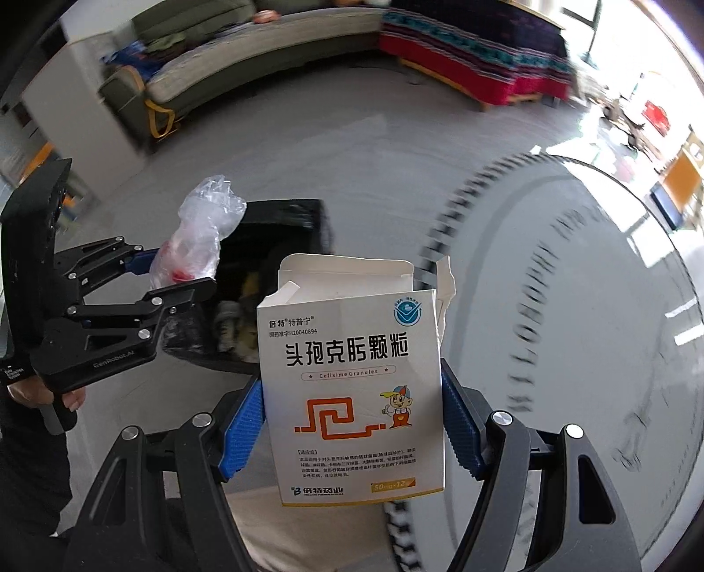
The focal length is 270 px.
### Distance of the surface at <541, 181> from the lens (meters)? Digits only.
0.27

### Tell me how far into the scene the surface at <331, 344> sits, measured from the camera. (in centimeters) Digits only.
10

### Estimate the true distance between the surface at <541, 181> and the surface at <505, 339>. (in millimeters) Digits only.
229

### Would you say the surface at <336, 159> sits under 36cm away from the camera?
No

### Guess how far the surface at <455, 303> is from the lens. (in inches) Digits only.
8

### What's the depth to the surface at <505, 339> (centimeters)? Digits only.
20

